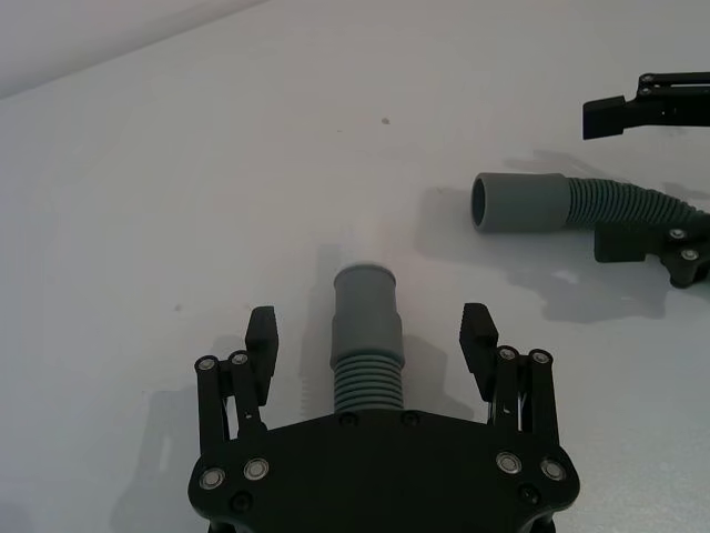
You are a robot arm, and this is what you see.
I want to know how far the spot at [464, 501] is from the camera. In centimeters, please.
Around 8.8 cm.
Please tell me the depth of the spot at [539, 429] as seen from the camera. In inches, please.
Around 4.4 in.
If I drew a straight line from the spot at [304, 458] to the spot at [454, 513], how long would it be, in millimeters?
Around 32 mm.
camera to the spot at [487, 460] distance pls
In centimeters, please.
Around 9.6 cm.
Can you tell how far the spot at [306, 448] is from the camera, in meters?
Around 0.093 m.
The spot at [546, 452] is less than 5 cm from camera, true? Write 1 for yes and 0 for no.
0
